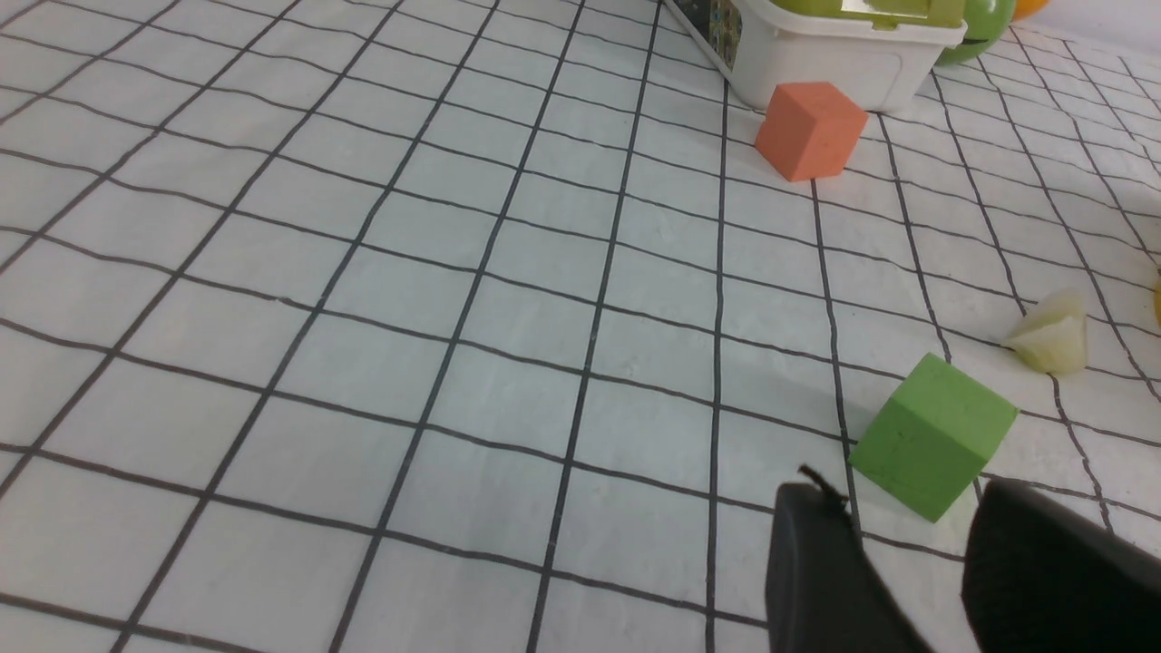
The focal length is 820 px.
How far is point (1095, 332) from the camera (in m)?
0.380
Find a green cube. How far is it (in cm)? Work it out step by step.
Position in the image: (935, 435)
Opposite edges: (891, 494), (973, 379)
Size in pixels = sqrt((973 - 891)^2 + (494 - 379)^2) = 141 px
Physical size: about 4.7 cm
Depth = focal length * physical size / size in pixels = 820 * 4.7 / 141 = 27.3 cm
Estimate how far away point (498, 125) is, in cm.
39.7
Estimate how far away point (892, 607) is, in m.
0.083
